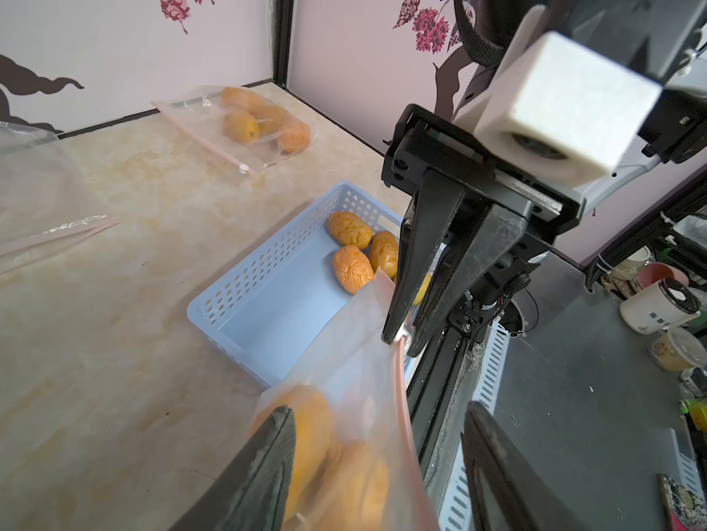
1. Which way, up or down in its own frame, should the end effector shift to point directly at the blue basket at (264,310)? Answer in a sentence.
In the tool frame, pointing straight at the blue basket at (264,310) requires the gripper to move down.
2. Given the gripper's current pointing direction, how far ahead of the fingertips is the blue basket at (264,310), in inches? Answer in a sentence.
To be level with the blue basket at (264,310), the gripper must still advance 11.6 in.
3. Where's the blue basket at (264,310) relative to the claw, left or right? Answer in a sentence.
To bring the tool in line with the blue basket at (264,310), nudge it left.
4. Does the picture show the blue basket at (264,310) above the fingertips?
Yes.
